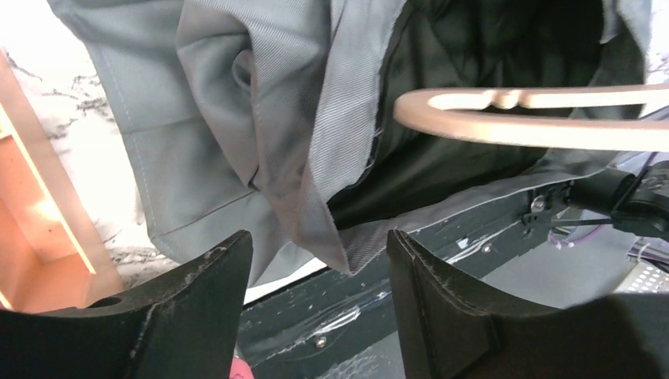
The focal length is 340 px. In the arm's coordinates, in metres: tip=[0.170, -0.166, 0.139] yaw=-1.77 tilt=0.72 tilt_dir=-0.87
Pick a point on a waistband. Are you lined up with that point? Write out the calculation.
Waistband: pixel (315, 189)
Where the gripper would land if it went straight down: (312, 228)
Gap right in the image ≈ 0.001 m
Gap up in the image ≈ 0.020 m
Image right, in the arm's axes = (cos(yaw), sin(yaw)) = (cos(-1.77), sin(-1.77)) = (-0.198, -0.980)
Image up, in the arm's axes = (-sin(yaw), cos(yaw)) = (0.980, -0.198)
Move = gap right * image right + gap up * image up = 0.001 * (-0.198, -0.980) + 0.020 * (0.980, -0.198) = (0.019, -0.005) m
Target = tip + move = (0.170, -0.166) + (0.019, -0.005) = (0.189, -0.171) m
Length of the move = sqrt(0.019^2 + (-0.005)^2) = 0.01965 m
Lined up (within 0.02 m)? 0.01965 < 0.02, so yes
